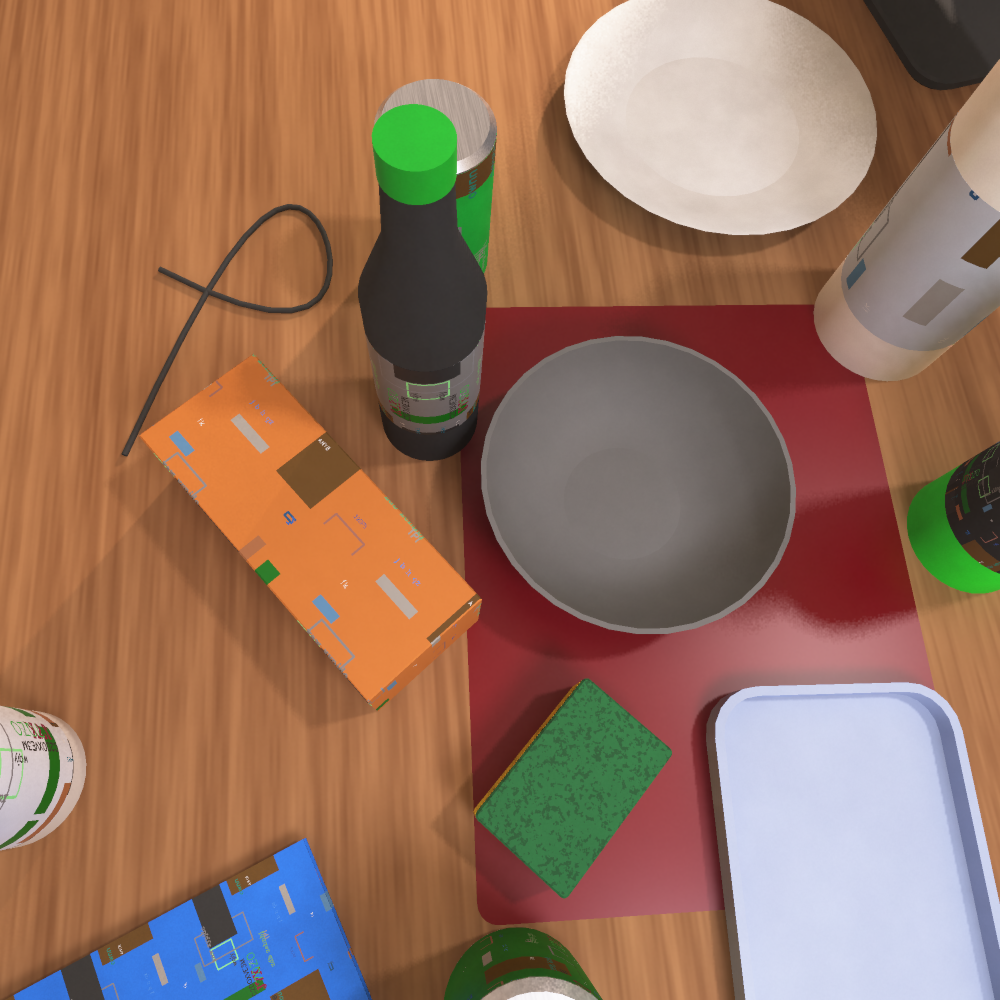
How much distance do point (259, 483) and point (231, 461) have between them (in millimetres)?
20

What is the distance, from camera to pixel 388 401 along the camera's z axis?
1.387 ft

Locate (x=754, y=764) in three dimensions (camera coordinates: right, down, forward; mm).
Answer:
(141, 147, 433)

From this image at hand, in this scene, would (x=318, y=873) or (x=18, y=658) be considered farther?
(x=18, y=658)

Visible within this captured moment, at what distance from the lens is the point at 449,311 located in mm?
342

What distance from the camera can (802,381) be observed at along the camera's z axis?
51.8 centimetres

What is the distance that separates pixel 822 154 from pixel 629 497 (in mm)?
309

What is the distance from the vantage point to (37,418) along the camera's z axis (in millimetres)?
477

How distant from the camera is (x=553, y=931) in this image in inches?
15.86

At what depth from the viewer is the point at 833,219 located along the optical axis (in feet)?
1.85

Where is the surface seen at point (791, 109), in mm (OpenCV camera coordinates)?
(220, -295, 590)

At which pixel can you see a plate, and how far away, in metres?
(721, 113), 0.585 metres

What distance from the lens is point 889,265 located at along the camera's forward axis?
1.468ft

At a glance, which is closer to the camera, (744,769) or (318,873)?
(318,873)

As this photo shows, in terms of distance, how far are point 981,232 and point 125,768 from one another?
0.52 meters

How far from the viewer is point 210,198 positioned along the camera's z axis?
53.7 cm

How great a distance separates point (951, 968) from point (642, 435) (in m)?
0.33

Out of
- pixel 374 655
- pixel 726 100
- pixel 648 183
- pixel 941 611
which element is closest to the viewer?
pixel 374 655
